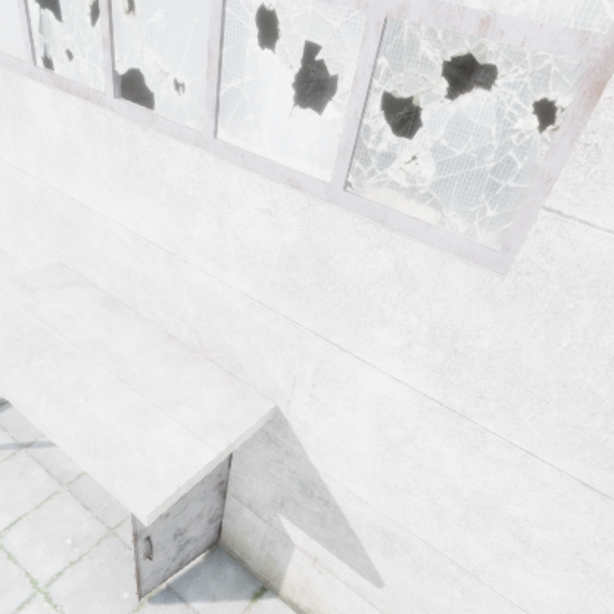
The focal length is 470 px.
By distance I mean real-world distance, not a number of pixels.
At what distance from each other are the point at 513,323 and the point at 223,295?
226 cm

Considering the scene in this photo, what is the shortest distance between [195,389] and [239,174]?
1856 mm

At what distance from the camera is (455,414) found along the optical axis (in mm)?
3153

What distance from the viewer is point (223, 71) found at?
131 inches

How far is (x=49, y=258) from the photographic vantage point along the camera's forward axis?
5.45 metres

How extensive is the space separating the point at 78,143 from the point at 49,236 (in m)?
1.44

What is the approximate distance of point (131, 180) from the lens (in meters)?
4.09

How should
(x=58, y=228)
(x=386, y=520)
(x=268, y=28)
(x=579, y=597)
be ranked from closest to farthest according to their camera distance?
(x=579, y=597) < (x=386, y=520) < (x=58, y=228) < (x=268, y=28)

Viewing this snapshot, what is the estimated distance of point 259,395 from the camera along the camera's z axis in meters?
4.17

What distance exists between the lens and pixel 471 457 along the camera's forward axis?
3.20 metres

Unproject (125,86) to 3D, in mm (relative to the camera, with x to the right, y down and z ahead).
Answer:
(-2993, -3565, 7951)

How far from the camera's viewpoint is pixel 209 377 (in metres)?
4.23

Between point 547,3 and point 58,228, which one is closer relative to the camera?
point 58,228

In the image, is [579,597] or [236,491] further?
[236,491]

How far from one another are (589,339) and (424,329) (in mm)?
875

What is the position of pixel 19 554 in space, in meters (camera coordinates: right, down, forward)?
(-3.56, 3.07, 5.29)

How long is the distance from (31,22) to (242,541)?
5.71 metres

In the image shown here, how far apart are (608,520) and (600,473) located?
341mm

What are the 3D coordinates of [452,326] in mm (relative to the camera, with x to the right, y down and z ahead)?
(875, 133, 2942)

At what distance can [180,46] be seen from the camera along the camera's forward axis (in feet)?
28.1

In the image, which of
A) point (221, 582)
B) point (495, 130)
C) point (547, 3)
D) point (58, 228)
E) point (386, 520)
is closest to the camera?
point (386, 520)

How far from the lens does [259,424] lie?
4002 mm

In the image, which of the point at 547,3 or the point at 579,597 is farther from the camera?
the point at 547,3
